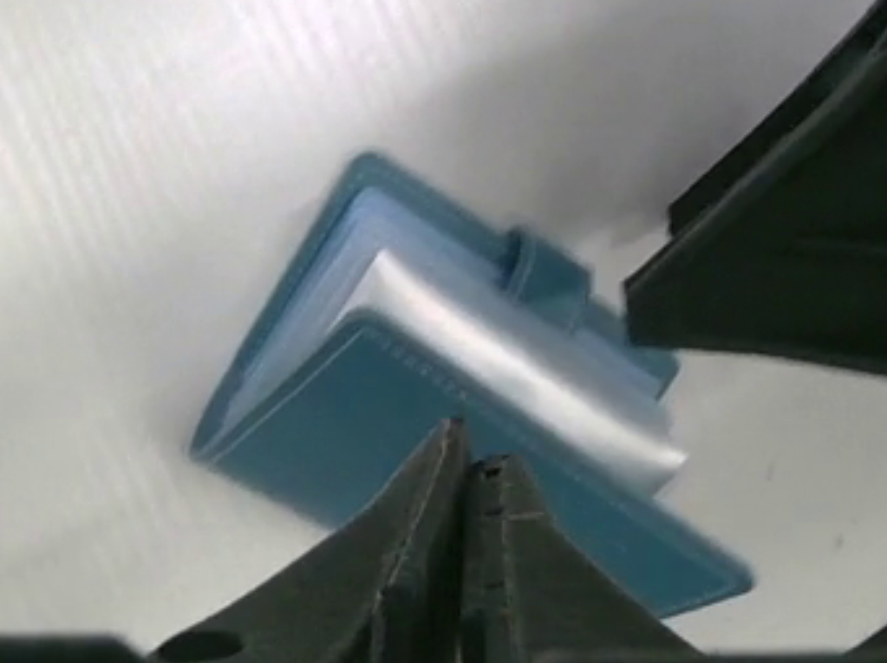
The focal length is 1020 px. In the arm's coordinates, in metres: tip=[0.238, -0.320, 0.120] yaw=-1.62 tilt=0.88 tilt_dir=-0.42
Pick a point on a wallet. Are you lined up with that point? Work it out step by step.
Wallet: at (412, 315)
Spot straight below the gripper: (350, 420)
Gap right in the picture ≈ 0.015 m
Gap up in the picture ≈ 0.021 m
Picture right, in the arm's axes = (cos(yaw), sin(yaw)) = (cos(-1.62), sin(-1.62)) = (-0.049, -0.999)
Picture up, in the arm's axes = (-sin(yaw), cos(yaw)) = (0.999, -0.049)
Move = gap right × picture right + gap up × picture up = 0.015 × (-0.049, -0.999) + 0.021 × (0.999, -0.049) = (0.020, -0.016) m
Goal = tip + move = (0.238, -0.320) + (0.020, -0.016) = (0.258, -0.336) m
Length of the move = √(0.020² + (-0.016)²) = 0.026 m
Lined up (within 0.02 m)? 0.026 ≥ 0.02, so no
